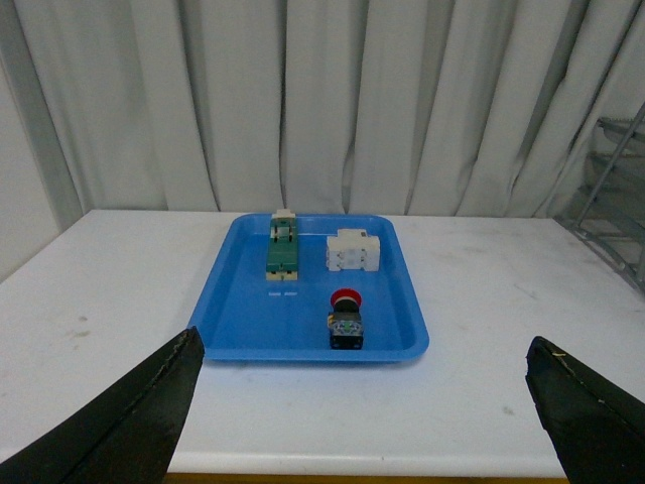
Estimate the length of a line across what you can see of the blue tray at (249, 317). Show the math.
True size ≈ 26.2 cm
Edges: (204, 286), (413, 289)
Size in the image = √((413 - 204)² + (289 - 286)²) = 209 px
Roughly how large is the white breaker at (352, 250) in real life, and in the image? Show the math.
True size ≈ 7.5 cm
Edges: (327, 250), (379, 250)
Size in the image = 379 - 327 = 52 px
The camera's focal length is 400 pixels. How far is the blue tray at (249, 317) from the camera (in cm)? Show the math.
Distance from the camera = focal length · true size / size in the image = 400 · 26.2 / 209 = 50.1 cm
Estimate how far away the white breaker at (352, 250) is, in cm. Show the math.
Distance from the camera = focal length · true size / size in the image = 400 · 7.5 / 52 = 57.7 cm
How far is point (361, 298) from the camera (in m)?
0.49
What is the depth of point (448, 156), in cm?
67.8
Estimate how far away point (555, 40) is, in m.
0.57
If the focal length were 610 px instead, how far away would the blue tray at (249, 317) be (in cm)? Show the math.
Distance from the camera = focal length · true size / size in the image = 610 · 26.2 / 209 = 76.5 cm
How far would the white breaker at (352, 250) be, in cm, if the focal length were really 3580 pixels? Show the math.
Distance from the camera = focal length · true size / size in the image = 3580 · 7.5 / 52 = 516.3 cm
